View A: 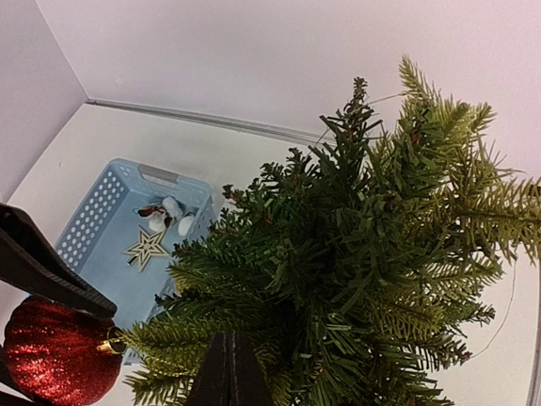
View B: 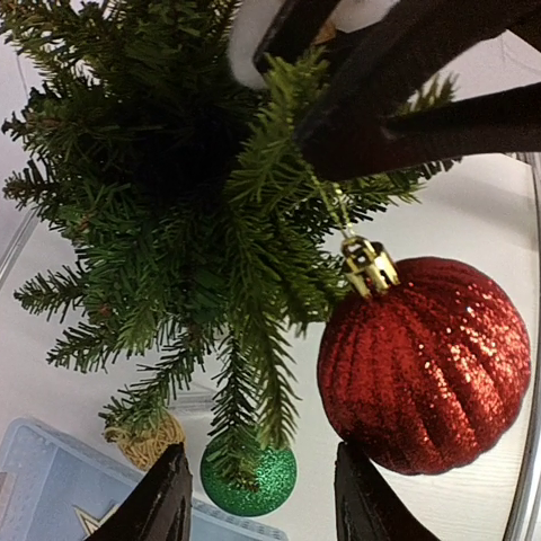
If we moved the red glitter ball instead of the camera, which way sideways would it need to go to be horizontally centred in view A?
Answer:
right
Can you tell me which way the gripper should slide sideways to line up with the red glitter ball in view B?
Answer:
right
